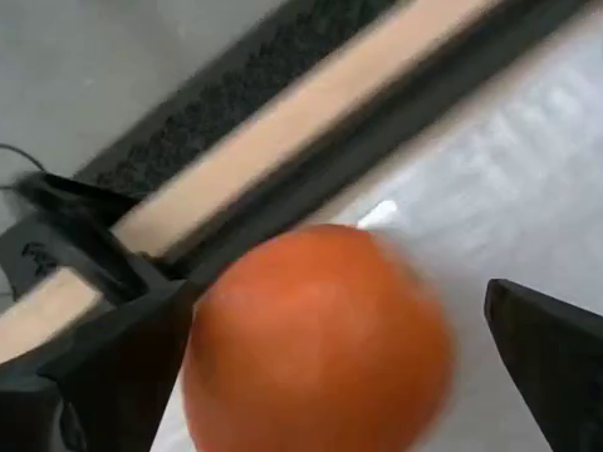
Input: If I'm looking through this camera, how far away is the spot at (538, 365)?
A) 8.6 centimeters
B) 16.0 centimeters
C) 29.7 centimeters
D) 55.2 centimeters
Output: A) 8.6 centimeters
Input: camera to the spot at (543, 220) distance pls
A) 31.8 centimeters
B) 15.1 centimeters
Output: B) 15.1 centimeters
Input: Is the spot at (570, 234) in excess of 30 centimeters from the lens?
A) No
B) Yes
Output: A) No
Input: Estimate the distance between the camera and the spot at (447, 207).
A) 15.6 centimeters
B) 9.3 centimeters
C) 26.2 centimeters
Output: A) 15.6 centimeters
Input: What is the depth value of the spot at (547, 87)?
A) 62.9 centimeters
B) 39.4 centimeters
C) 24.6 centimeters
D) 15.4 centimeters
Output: D) 15.4 centimeters
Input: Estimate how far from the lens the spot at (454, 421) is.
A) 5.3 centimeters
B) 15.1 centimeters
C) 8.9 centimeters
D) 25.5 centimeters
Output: B) 15.1 centimeters
